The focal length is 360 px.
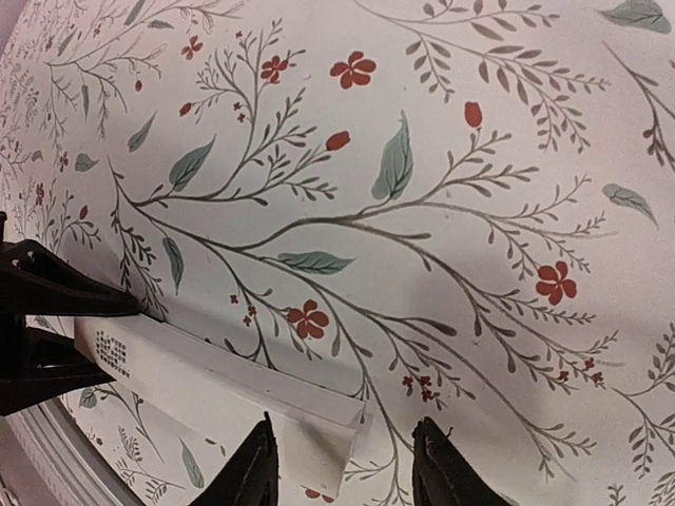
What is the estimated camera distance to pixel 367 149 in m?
0.124

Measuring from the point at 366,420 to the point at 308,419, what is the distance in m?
0.030

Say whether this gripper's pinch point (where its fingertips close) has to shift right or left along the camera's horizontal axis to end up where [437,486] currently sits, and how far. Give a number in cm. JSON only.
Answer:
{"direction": "right", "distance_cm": 2.1}

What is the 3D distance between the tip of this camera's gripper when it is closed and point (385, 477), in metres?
0.048

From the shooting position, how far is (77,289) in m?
0.149

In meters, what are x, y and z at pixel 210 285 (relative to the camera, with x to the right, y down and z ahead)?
(-0.055, 0.015, 0.147)

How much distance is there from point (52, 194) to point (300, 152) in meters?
0.207

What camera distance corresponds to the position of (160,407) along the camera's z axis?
0.125m

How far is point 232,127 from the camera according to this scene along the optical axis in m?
0.144

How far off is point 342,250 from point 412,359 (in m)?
0.046

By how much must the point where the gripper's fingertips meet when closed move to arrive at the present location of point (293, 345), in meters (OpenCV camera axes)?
(-0.019, -0.016, 0.040)

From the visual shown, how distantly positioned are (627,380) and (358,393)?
0.099 m

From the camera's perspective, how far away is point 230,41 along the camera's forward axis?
0.146 metres

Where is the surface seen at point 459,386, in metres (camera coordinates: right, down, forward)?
(0.041, 0.046, 0.112)

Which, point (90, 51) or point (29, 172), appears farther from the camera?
point (29, 172)

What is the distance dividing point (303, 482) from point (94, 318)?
0.118 meters

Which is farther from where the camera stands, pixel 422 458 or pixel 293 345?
pixel 293 345

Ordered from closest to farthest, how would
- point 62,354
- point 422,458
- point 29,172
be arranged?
point 422,458 < point 62,354 < point 29,172

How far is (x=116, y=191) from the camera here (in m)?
0.172

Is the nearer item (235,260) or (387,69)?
(387,69)

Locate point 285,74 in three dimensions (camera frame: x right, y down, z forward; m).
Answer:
(-0.022, -0.073, 0.135)

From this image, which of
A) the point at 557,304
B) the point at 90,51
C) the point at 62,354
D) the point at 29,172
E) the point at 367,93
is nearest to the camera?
the point at 557,304

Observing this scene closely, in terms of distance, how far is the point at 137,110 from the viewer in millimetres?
167

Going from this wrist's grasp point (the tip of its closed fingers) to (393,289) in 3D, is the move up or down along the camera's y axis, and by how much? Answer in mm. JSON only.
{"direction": "up", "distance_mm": 39}

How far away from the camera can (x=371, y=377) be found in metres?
0.123

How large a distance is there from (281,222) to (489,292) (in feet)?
0.260

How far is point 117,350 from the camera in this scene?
5.28 inches
